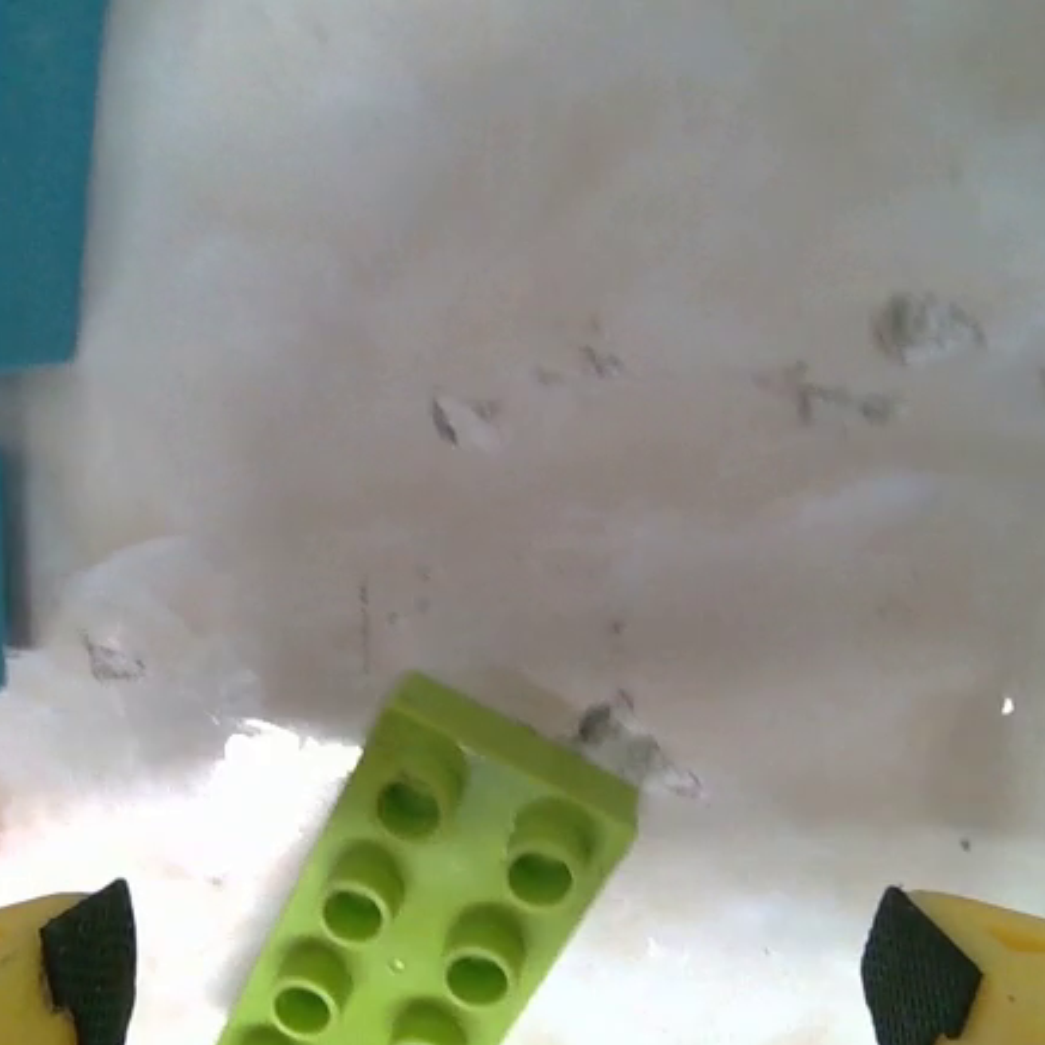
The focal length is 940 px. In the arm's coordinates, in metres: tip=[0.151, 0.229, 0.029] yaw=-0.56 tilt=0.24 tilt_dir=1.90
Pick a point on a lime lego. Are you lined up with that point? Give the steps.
Lime lego: at (419, 945)
Going straight down, the gripper lands at: (517, 864)
Offset right in the picture: about -0.012 m
Offset up in the picture: about -0.015 m
Picture right, in the arm's axes = (cos(yaw), sin(yaw)) = (cos(-0.56), sin(-0.56)) = (0.847, -0.531)
Picture up, in the arm's axes = (-sin(yaw), cos(yaw)) = (0.531, 0.847)
Move = offset right * picture right + offset up * picture up = -0.012 * (0.847, -0.531) + (-0.015) * (0.531, 0.847) = (-0.018, -0.006) m
Target = tip + move = (0.151, 0.229) + (-0.018, -0.006) = (0.133, 0.223) m
Distance to move = sqrt((-0.018)^2 + (-0.006)^2) = 0.019 m
Lined up (within 0.02 m)? 0.019 < 0.02, so yes
